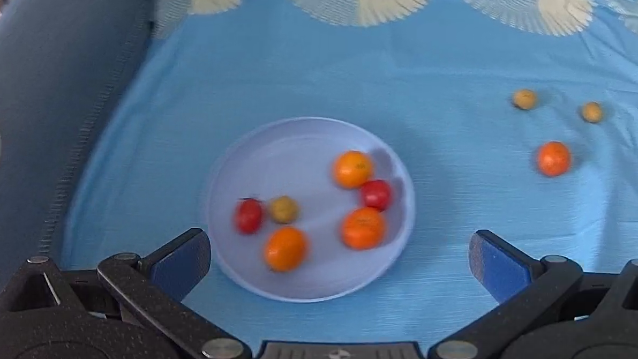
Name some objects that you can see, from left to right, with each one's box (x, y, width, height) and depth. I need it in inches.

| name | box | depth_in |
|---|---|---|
| light purple plate | [206, 117, 209, 185] | 16.0 |
| red fruit | [234, 198, 30, 36] | 13.8 |
| orange fruit | [264, 226, 45, 46] | 12.8 |
| small yellow-brown fruit | [268, 196, 31, 29] | 14.0 |
| orange fruit | [333, 151, 40, 38] | 14.8 |
| orange fruit | [341, 207, 45, 43] | 13.4 |
| red fruit | [360, 180, 33, 31] | 14.3 |
| small yellow-brown fruit | [513, 89, 24, 21] | 17.4 |
| orange fruit | [537, 141, 35, 36] | 15.0 |
| small yellow-brown fruit | [581, 102, 23, 21] | 17.0 |

